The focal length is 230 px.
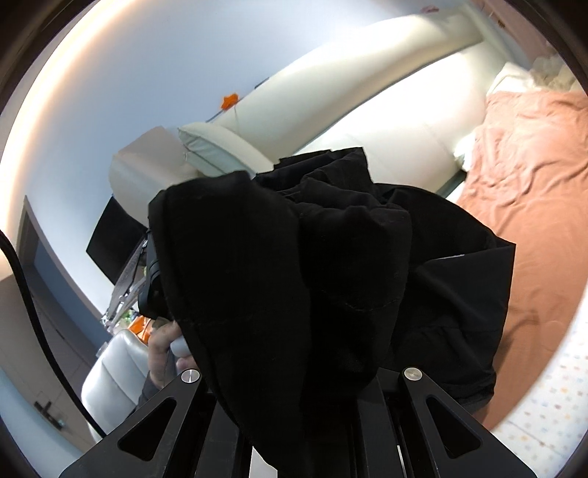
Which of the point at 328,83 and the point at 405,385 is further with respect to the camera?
the point at 328,83

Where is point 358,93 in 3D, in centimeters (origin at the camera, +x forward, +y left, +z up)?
(58.7, -19.8, 52.6)

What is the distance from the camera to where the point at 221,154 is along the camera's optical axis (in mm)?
505

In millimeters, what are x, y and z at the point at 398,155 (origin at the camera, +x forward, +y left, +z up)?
(599, -307, 305)

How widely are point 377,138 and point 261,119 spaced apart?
34.9 centimetres

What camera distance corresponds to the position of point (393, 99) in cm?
57.9

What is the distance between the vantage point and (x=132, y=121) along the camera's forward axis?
0.587 m

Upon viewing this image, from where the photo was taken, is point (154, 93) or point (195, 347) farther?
point (154, 93)

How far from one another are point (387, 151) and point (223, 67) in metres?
0.670

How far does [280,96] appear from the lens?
1.862ft

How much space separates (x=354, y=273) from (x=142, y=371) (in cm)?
55.5

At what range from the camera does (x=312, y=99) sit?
0.578m

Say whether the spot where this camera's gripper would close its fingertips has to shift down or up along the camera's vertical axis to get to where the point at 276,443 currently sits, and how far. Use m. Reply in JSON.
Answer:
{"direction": "down", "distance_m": 0.022}

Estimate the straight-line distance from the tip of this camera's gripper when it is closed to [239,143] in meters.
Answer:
0.536

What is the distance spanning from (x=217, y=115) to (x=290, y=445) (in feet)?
2.864

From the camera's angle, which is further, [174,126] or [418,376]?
[174,126]

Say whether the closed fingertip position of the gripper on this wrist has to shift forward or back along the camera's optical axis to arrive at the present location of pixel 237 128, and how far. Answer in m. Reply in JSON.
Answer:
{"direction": "forward", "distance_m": 0.453}

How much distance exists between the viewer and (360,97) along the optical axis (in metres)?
0.591

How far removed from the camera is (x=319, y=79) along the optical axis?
1.834ft

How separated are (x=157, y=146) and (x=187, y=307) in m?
0.748

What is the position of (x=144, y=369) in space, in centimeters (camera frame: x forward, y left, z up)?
(37.6, 34.2, -25.5)

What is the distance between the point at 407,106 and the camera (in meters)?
0.581

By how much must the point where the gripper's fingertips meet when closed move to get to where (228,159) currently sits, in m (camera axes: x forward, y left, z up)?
(0.378, 0.172, 0.273)

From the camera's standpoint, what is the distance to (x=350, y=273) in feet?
0.198

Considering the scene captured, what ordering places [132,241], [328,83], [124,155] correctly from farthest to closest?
[132,241], [328,83], [124,155]

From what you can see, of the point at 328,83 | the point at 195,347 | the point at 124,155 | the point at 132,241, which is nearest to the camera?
the point at 195,347

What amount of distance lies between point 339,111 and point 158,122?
2.126 ft
